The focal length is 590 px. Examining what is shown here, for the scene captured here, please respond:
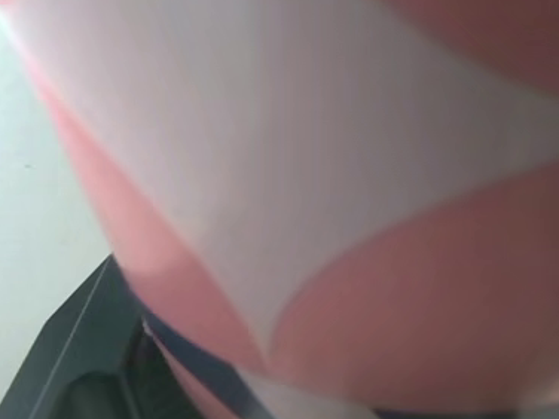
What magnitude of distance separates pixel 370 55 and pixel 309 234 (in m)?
0.016

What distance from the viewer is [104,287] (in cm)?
7.3

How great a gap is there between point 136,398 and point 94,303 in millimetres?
12

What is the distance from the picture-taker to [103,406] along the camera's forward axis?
0.065 m

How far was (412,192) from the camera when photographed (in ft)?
0.154

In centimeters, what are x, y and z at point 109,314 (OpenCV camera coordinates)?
(-1.9, 1.2, 6.9)

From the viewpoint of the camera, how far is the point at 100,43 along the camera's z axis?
51mm

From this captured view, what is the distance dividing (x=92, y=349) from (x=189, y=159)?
27 millimetres

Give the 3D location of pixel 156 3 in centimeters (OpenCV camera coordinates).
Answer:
(-1.0, -1.6, 4.6)

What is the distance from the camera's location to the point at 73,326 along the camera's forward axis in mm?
68

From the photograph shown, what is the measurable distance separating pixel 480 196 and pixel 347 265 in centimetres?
1.3

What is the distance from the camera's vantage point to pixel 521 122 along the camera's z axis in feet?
0.143

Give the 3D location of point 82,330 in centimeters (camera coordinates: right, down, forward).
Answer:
(-2.1, 1.3, 6.8)

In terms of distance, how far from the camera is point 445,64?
0.137 feet

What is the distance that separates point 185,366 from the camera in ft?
0.210

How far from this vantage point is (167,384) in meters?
0.069
